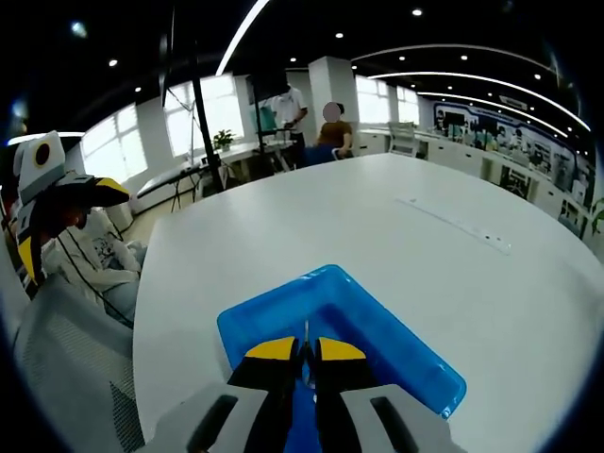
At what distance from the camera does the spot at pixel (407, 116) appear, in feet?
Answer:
It's 16.0 ft away.
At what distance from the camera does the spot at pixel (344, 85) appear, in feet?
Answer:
It's 10.5 ft away.
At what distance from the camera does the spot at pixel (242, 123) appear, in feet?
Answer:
It's 12.1 ft away.
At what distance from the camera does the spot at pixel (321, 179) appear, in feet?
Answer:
It's 2.0 ft away.
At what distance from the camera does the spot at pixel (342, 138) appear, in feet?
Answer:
It's 6.5 ft away.
